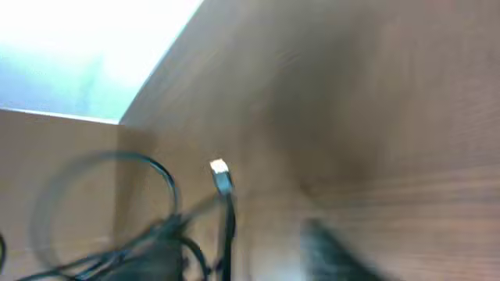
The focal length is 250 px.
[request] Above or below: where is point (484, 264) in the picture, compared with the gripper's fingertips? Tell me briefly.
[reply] Point (484, 264) appears below the gripper's fingertips in the picture.
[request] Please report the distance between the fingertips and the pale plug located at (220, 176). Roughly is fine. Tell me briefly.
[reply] My estimate: 268 mm.
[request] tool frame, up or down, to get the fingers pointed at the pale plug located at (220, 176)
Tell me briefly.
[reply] Move down.
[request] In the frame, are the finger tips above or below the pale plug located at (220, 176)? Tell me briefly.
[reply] In the frame, the finger tips are below the pale plug located at (220, 176).
